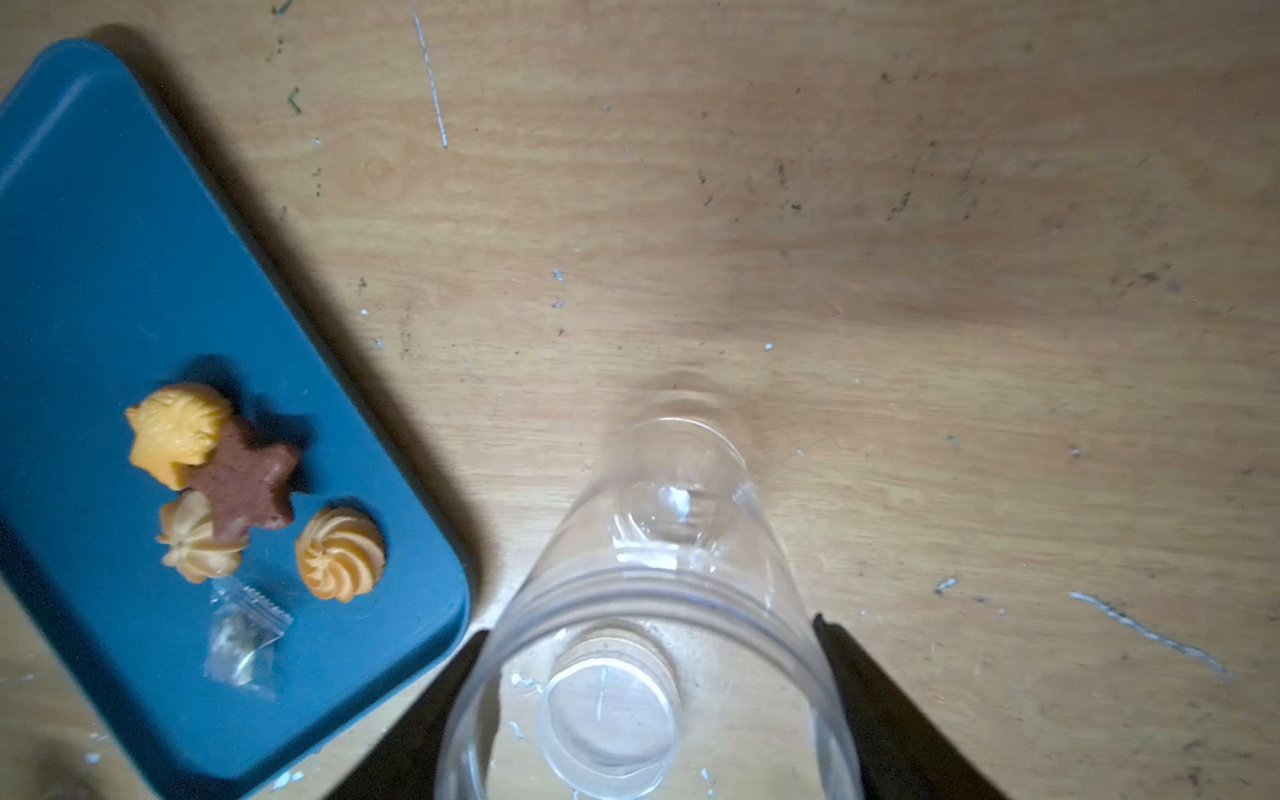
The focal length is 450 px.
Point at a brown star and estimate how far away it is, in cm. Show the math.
Location: (242, 479)
Endpoints: (224, 424), (272, 529)
Apparent span = sqrt((272 - 224)**2 + (529 - 424)**2) = 115 px
Actual span ~ 4.9 cm
Distance from the camera = focal length * actual span / apparent span = 450 * 4.9 / 115 = 19.2 cm
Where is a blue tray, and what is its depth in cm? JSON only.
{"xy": [140, 295], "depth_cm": 21.6}
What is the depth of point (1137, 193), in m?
0.159
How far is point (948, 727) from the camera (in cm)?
18.7
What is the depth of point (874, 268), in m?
0.173
